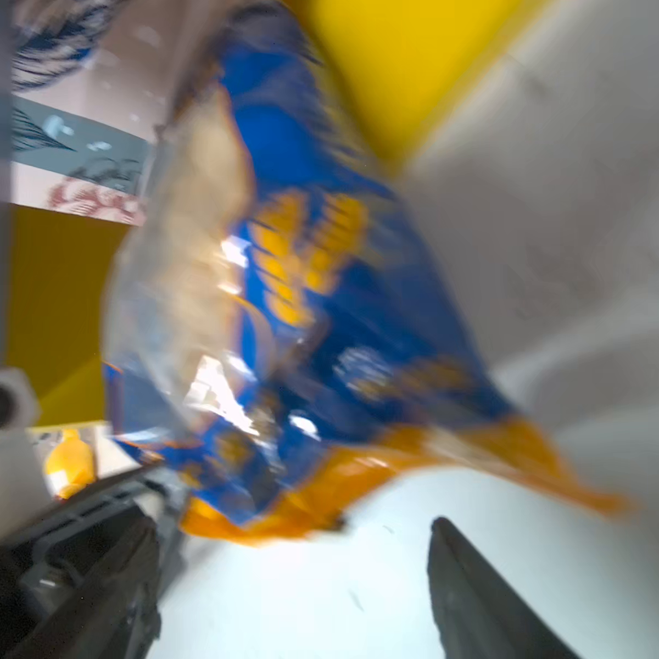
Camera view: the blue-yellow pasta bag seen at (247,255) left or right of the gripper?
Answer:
left
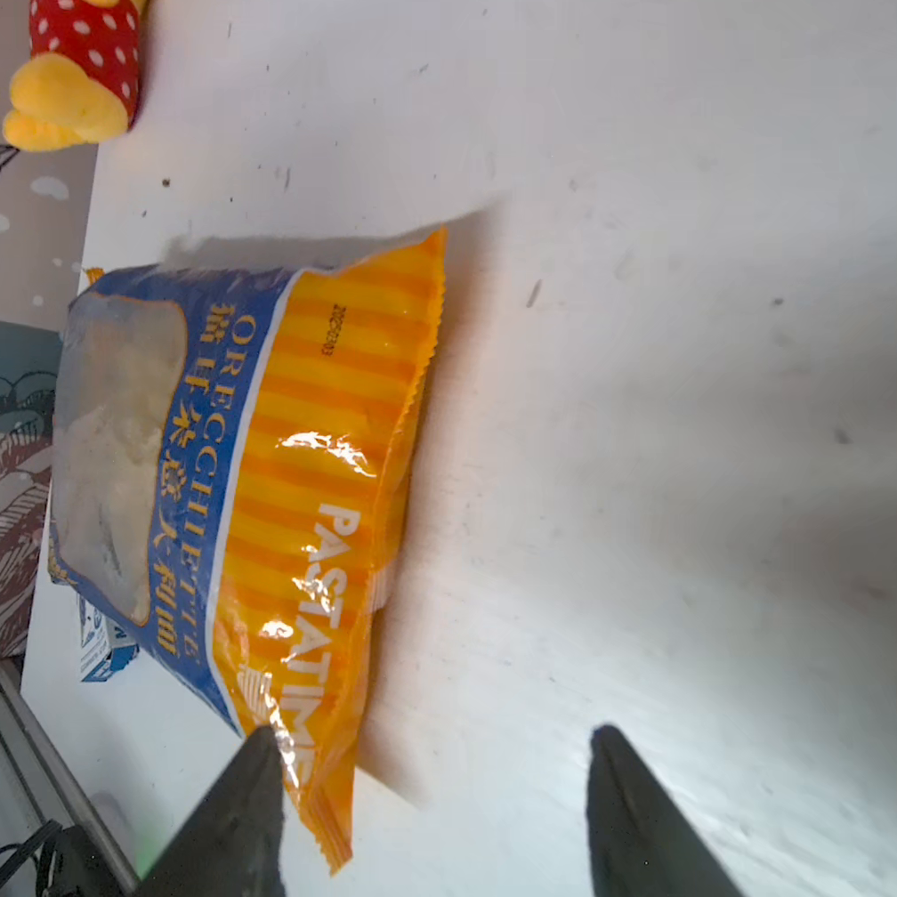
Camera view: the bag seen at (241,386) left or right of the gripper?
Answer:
left
